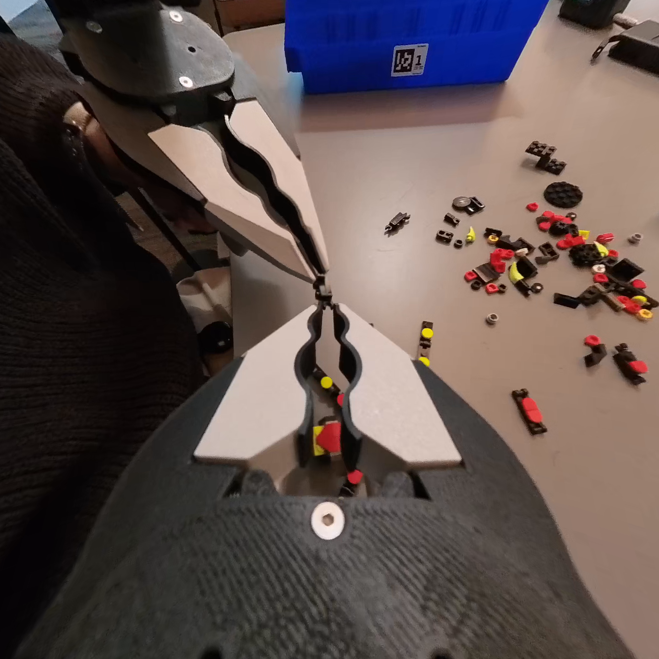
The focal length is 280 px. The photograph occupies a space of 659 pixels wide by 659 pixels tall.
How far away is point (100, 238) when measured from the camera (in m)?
0.225

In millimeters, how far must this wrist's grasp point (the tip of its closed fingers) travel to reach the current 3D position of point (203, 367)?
155

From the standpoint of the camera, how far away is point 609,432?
176 mm

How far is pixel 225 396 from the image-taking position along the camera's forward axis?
0.261ft

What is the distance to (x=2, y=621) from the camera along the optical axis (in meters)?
0.115

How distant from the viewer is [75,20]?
0.127 metres

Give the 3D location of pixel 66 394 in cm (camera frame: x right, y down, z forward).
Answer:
(-14.4, 3.5, 15.2)

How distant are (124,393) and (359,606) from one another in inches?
7.22

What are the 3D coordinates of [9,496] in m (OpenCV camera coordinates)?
(-0.135, 0.071, 0.117)

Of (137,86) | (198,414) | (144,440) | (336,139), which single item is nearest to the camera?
(198,414)

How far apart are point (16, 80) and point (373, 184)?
0.279 meters

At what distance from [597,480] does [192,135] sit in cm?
29.5

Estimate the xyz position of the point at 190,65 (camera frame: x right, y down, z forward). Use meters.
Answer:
(-0.071, -0.134, 0.141)

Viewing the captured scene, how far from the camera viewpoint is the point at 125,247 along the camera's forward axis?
247 millimetres

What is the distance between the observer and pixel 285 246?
14.3 cm

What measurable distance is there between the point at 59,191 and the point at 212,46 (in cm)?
15.5

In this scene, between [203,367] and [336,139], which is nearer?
[203,367]

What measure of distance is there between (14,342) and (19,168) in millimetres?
104

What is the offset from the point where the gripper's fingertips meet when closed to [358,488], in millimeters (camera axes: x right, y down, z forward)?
(18, 114, 20)

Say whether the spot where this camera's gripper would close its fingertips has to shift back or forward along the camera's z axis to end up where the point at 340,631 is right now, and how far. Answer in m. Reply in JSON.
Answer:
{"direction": "back", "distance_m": 0.114}

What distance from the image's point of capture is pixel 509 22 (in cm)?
30.5

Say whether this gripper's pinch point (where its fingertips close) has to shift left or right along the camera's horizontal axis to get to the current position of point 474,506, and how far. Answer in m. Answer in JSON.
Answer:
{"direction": "right", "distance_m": 0.029}

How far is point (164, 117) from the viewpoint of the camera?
13.7 centimetres

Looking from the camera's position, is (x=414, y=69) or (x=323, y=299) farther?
(x=414, y=69)

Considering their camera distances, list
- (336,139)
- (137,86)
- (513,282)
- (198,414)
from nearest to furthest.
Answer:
(198,414)
(137,86)
(513,282)
(336,139)
